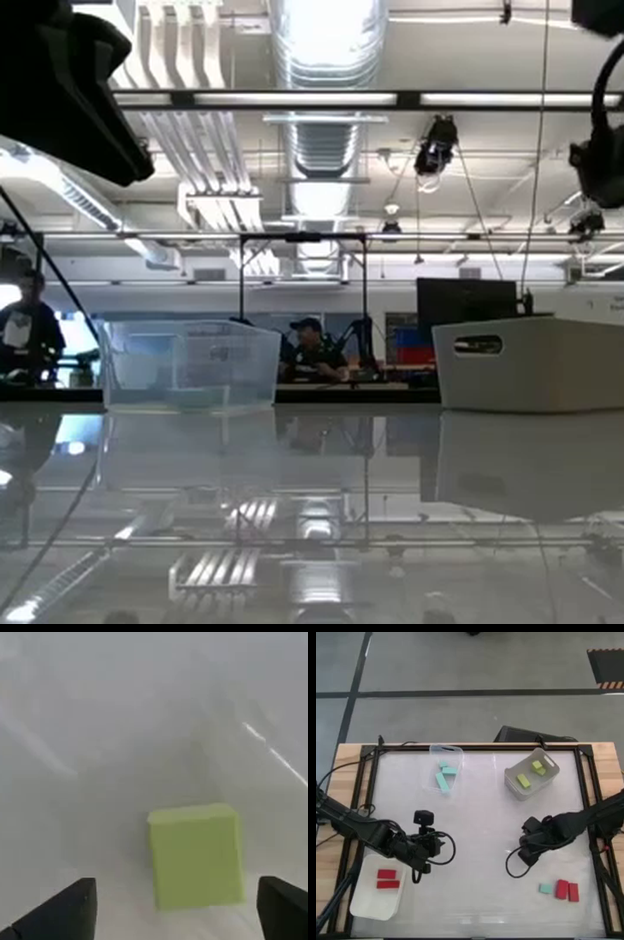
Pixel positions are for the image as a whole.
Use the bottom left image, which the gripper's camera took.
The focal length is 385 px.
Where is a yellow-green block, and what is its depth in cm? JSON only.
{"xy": [195, 854], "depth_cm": 12.7}
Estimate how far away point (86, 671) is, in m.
0.150
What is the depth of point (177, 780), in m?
0.155
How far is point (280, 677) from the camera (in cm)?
14.5
